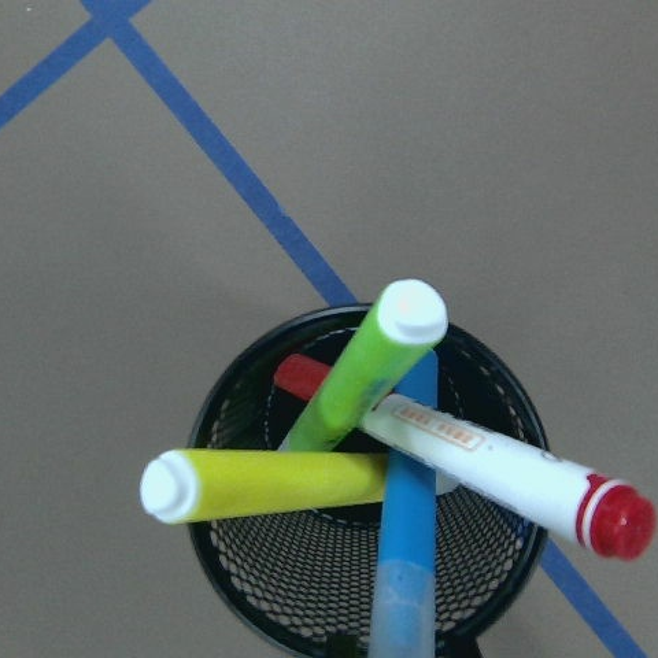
1. What is the direct line distance between the red cap located at (624, 520) and the lime green pen located at (405, 322)? Reply in plain English.
I get 5.7 cm.
2. gripper aperture needed for the red cap located at (624, 520)? Reply in plain English.
The red cap located at (624, 520): about 1.2 cm.
3. At what distance from the camera does the blue pen located at (402, 623) appear? Reply in plain English.
Around 14.6 cm.
